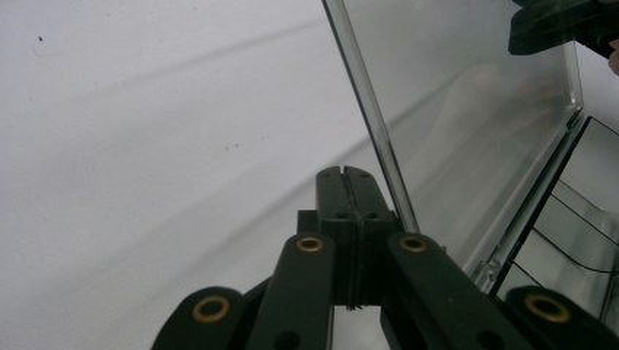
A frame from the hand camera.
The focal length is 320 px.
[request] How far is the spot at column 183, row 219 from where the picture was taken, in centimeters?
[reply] 14.0 cm
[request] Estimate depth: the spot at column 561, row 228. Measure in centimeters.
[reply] 19.1 cm
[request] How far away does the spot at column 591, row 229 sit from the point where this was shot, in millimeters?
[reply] 197 mm
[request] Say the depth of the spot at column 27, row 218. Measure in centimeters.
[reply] 12.5 cm
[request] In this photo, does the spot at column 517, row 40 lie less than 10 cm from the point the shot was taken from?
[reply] no
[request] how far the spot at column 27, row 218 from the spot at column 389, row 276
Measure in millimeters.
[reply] 142 mm
